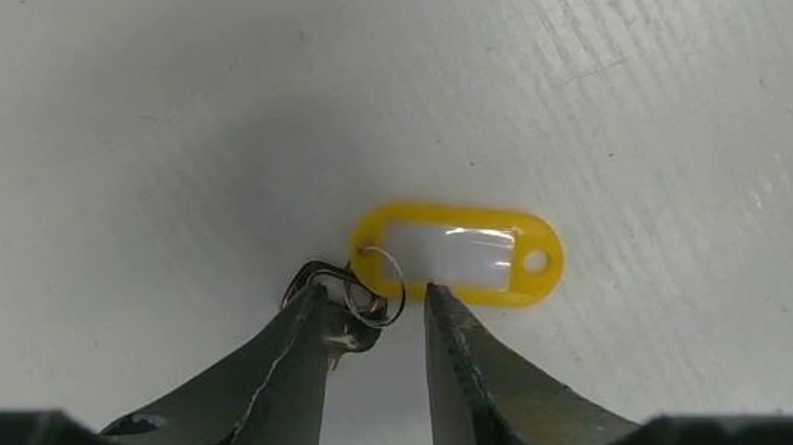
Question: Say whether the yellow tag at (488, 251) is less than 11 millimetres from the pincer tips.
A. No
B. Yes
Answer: A.

